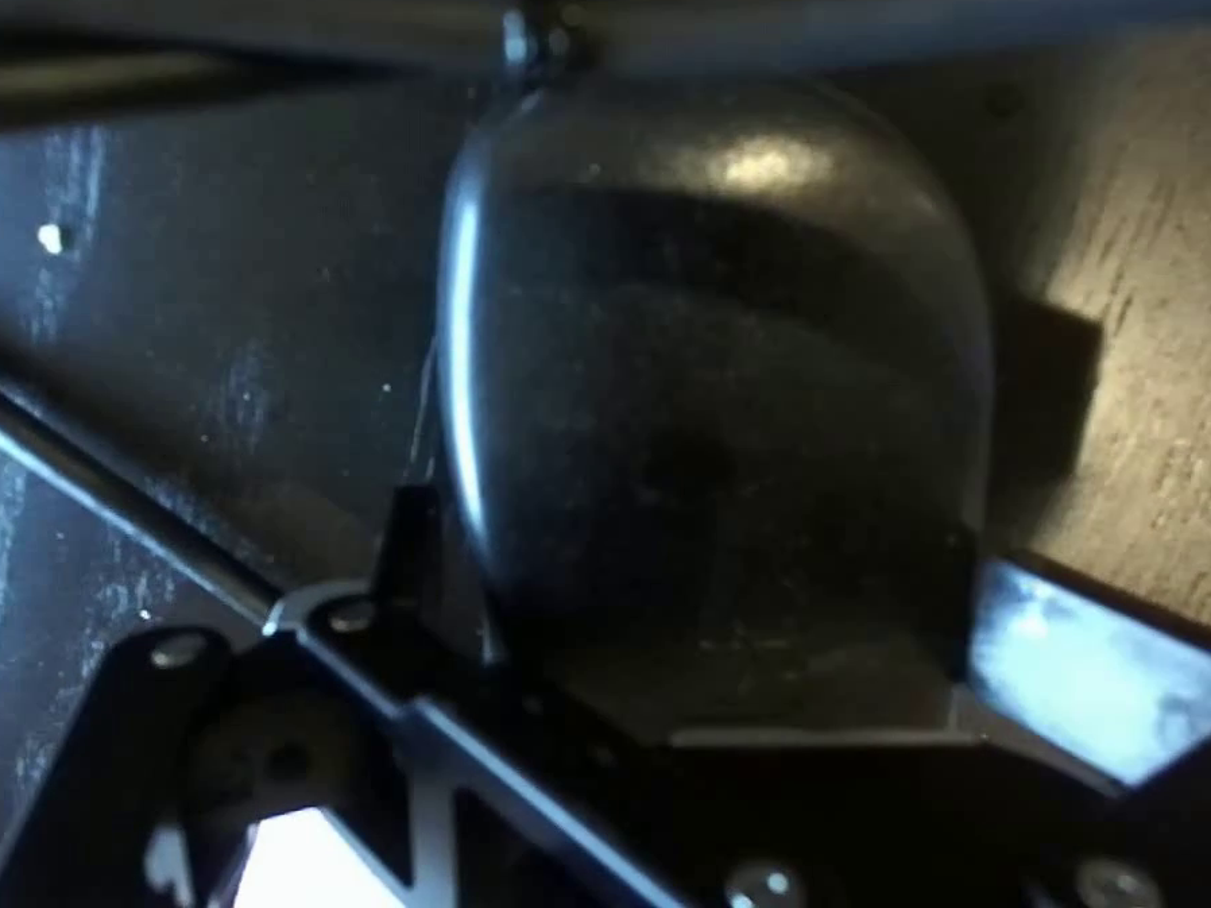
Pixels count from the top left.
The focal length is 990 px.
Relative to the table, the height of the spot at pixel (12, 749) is 0 mm.
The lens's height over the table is 159 mm.
